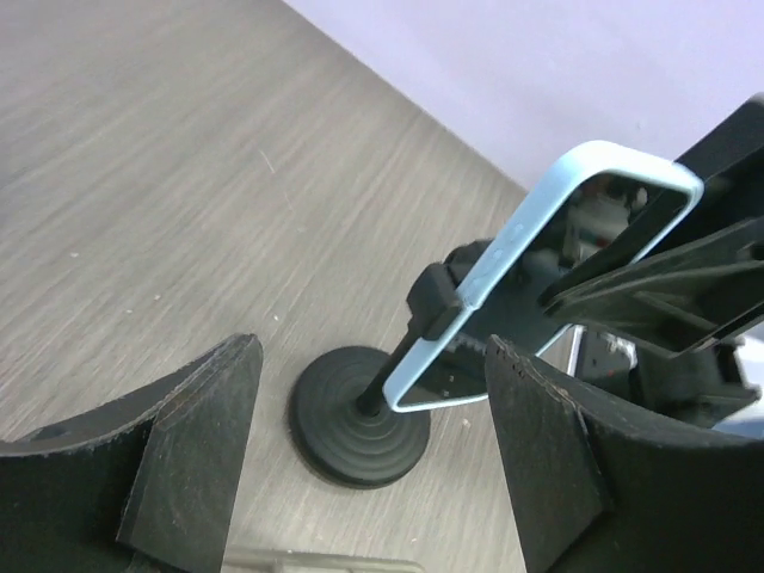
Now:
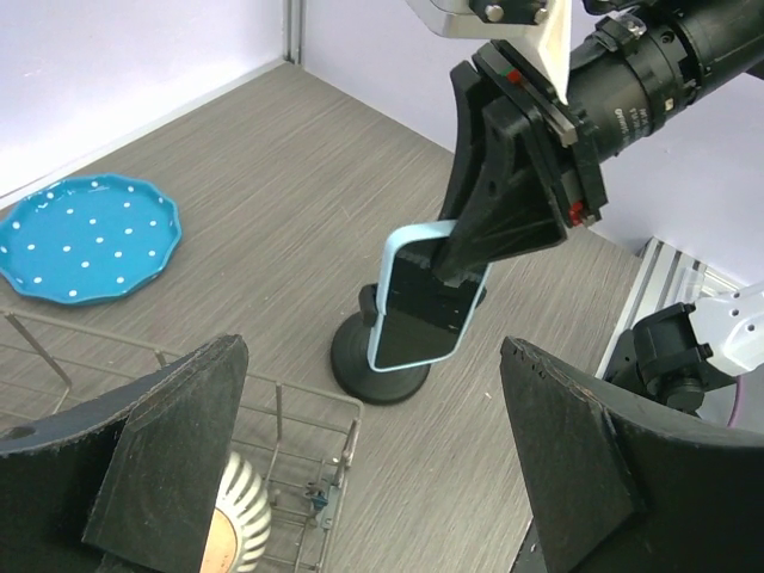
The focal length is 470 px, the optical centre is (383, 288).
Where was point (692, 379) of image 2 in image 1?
[705, 408]
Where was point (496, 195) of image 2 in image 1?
moved
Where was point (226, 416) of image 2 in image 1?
on the gripper
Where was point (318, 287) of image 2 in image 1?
[237, 277]
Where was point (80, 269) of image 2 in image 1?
out of view
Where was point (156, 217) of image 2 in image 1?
out of view
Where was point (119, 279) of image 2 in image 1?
out of view
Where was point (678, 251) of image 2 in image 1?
hidden
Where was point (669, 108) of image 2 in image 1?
moved
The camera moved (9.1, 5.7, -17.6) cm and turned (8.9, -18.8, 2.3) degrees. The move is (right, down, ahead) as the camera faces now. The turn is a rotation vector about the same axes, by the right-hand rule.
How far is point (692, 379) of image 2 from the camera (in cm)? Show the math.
In image 1: (705, 408)
Lens distortion: small
With the camera's turn undone = (705, 408) rotated by (-8.9, 18.8, -2.3) degrees = (1061, 533)
Shift in x = 1061 - 692 = 369 px
Pixels from centre = 1061 - 383 = 678 px
Depth = (focal length × move right - pixels from centre × move ahead) / shift = (470 × 9.1 - 678 × (-17.6)) / 369 = (4277 - (-11932.8)) / 369 = 16209.8 / 369 = 43.9 cm
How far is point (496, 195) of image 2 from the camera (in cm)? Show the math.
In image 1: it moved, so can't triangulate
Estimated depth ≈ 23.7 cm
